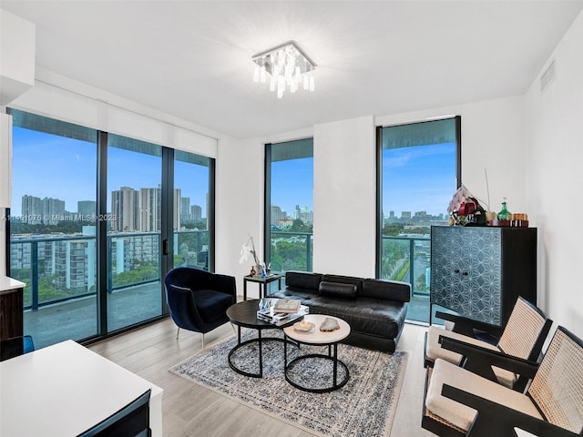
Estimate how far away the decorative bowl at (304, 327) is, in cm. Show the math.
Edge pixels: (293, 325), (314, 327)
Real size ≈ 19.3 cm
Size in the image = sqrt((314 - 293)^2 + (327 - 325)^2) = 21 px
Focal length ≈ 280 px
Depth = focal length * real size / size in the image = 280 * 19.3 / 21 = 257.3 cm
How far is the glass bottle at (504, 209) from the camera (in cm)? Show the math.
Edge pixels: (504, 197), (504, 220)
Real size ≈ 22.7 cm
Size in the image = 220 - 197 = 23 px
Depth = focal length * real size / size in the image = 280 * 22.7 / 23 = 276.3 cm
